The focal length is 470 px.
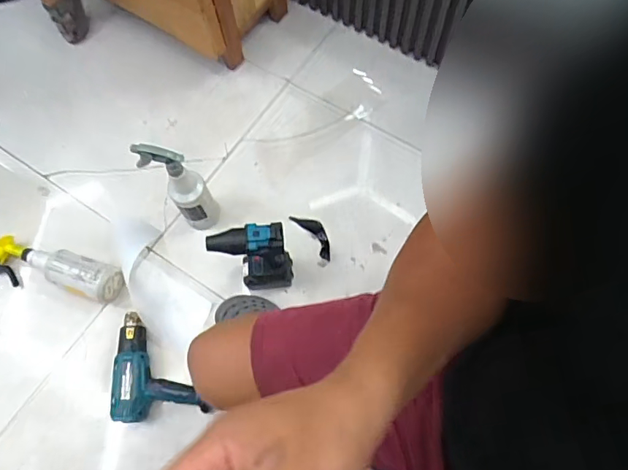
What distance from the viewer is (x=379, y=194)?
46.52 inches

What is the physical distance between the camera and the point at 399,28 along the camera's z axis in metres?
1.26

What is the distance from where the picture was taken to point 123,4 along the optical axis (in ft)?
4.32

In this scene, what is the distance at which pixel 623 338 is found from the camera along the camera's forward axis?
41.1cm

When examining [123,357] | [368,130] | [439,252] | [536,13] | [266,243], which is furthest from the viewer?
[368,130]

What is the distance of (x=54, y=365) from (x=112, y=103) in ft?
2.57

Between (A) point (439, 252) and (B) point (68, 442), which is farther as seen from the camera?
(B) point (68, 442)

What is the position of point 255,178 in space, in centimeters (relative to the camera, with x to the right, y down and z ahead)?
(-15.0, -14.5, 120.9)

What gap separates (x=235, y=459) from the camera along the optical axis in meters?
0.23

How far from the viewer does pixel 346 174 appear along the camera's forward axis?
1.22m

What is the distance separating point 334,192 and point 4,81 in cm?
100.6

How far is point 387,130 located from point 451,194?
923 mm

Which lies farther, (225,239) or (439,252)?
(225,239)

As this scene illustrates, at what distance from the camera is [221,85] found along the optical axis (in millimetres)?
1316

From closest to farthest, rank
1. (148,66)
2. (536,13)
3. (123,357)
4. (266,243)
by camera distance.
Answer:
(536,13) → (266,243) → (123,357) → (148,66)

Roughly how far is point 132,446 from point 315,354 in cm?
66.3

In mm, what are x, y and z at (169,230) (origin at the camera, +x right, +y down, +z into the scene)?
(-351, -11, 1144)

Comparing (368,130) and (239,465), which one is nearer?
(239,465)

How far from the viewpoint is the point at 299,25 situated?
134.4 cm

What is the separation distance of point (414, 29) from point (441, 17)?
0.314 ft

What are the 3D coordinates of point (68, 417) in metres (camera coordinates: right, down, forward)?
(-0.522, 0.389, 1.005)

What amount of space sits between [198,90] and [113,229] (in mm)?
516

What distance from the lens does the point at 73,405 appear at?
3.325 feet
